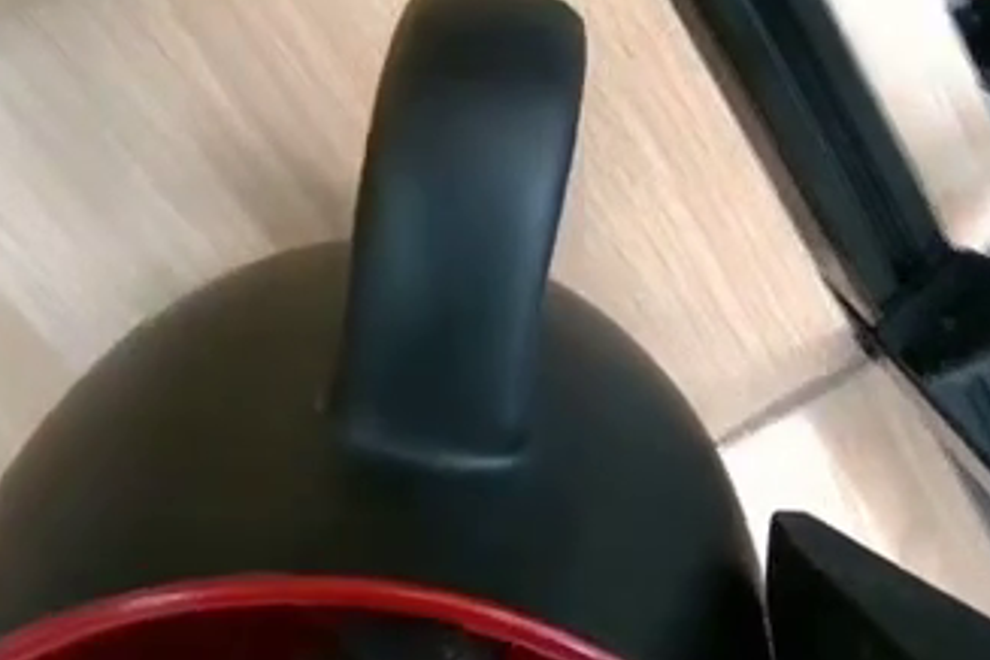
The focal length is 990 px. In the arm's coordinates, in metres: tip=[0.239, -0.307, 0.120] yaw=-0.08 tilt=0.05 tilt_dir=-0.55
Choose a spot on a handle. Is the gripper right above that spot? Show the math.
Handle: at (461, 204)
Going straight down, the gripper lands at: (649, 560)
Gap right in the picture ≈ -0.018 m
Gap up in the picture ≈ 0.041 m
Picture right, in the arm's axes = (cos(yaw), sin(yaw)) = (cos(-0.08), sin(-0.08)) = (0.997, -0.080)
Picture up, in the arm's axes = (-sin(yaw), cos(yaw)) = (0.080, 0.997)
Move = gap right * picture right + gap up * picture up = -0.018 * (0.997, -0.080) + 0.041 * (0.080, 0.997) = (-0.015, 0.042) m
New position = tip + move = (0.239, -0.307) + (-0.015, 0.042) = (0.224, -0.265) m
Length of the move = sqrt((-0.015)^2 + 0.042^2) = 0.045 m
Lined up (within 0.02 m)? 0.045 >= 0.02, so no
